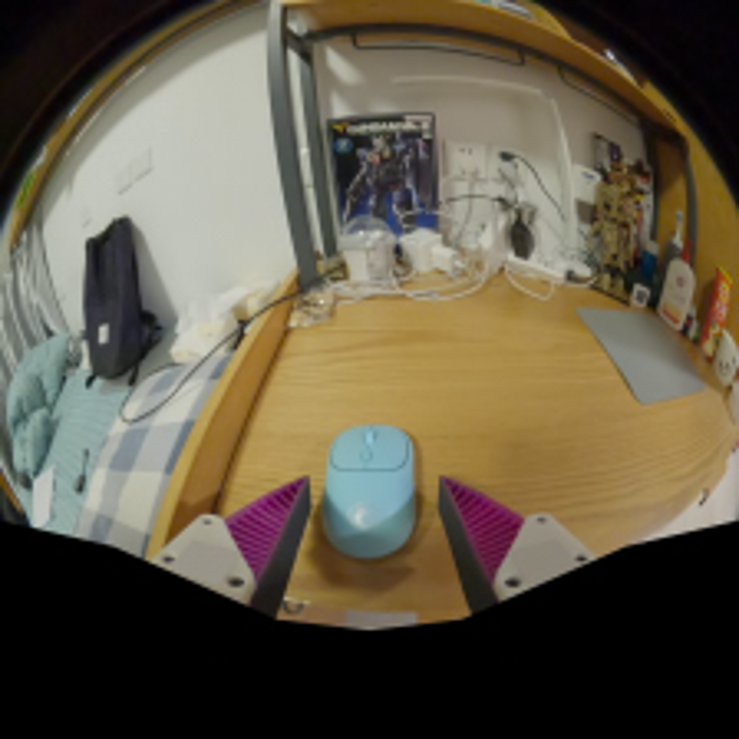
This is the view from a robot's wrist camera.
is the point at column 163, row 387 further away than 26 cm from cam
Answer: Yes
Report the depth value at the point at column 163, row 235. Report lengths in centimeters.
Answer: 58.5 cm
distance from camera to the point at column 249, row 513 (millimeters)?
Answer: 111 mm
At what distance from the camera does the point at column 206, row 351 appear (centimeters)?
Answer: 49.5 cm
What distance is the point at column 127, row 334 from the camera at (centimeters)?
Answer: 58.6 cm
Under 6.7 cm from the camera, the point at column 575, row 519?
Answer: No
